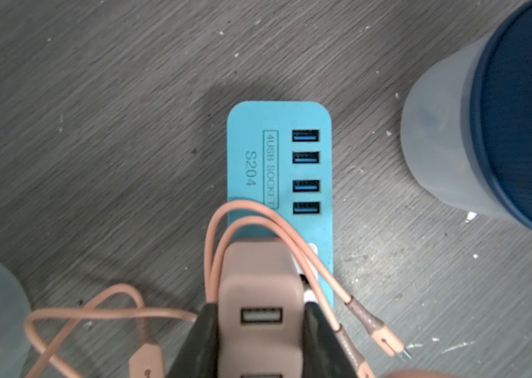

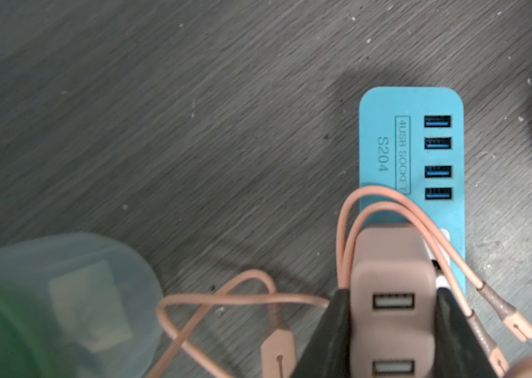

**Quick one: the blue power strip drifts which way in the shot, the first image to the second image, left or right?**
Right

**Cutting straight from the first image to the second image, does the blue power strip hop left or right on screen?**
Right

